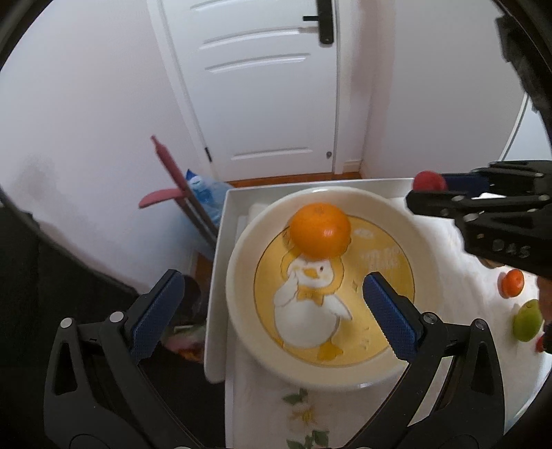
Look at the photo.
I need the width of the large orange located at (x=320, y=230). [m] 0.058 m
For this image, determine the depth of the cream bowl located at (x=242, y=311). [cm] 15.9 cm
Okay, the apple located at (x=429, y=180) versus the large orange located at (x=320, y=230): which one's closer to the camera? the apple
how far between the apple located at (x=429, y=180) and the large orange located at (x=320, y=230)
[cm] 9.9 cm
